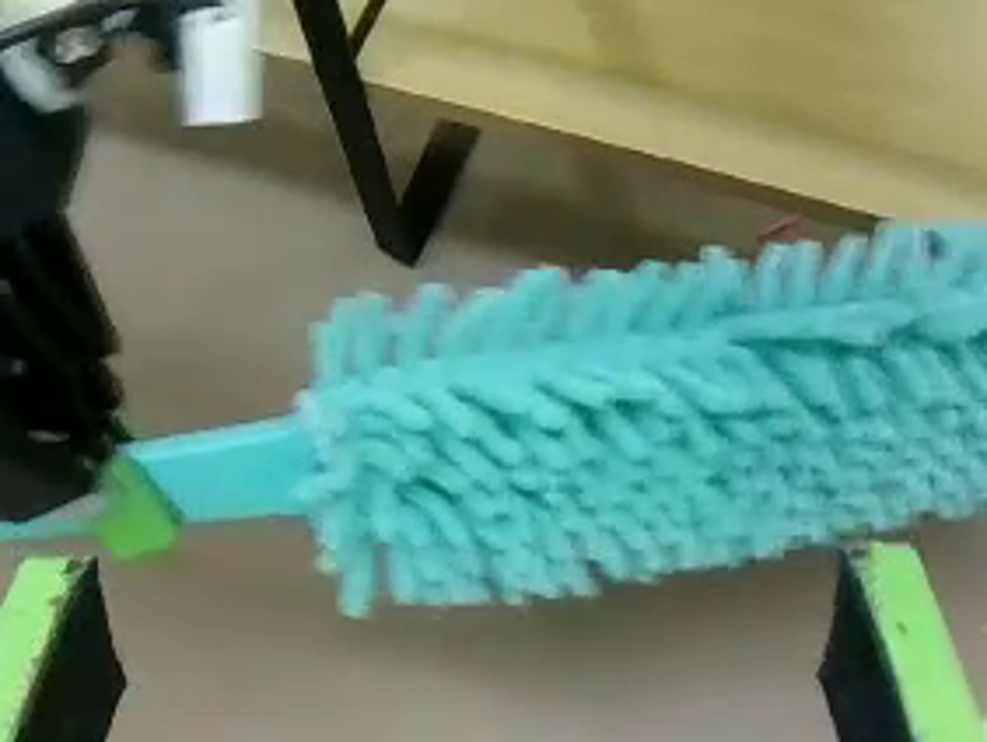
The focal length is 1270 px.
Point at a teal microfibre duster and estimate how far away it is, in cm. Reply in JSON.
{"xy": [554, 432], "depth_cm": 35.4}
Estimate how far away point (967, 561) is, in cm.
54.8
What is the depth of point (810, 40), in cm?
50.5
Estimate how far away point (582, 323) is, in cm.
36.8
